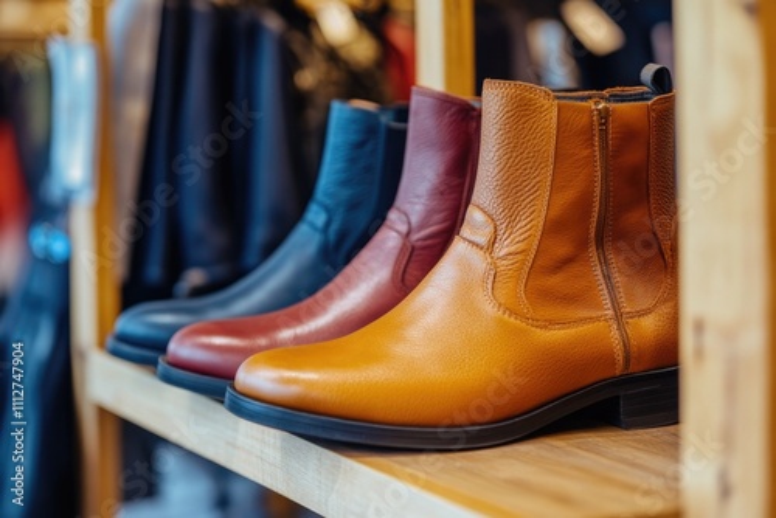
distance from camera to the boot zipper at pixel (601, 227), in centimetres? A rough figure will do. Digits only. 93
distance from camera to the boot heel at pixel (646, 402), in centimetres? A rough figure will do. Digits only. 93
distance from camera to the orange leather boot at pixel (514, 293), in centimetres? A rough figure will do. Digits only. 90
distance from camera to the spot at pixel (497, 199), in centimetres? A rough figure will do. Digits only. 91
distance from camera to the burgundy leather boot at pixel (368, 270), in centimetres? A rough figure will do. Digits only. 102
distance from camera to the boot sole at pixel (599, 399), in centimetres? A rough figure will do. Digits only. 92
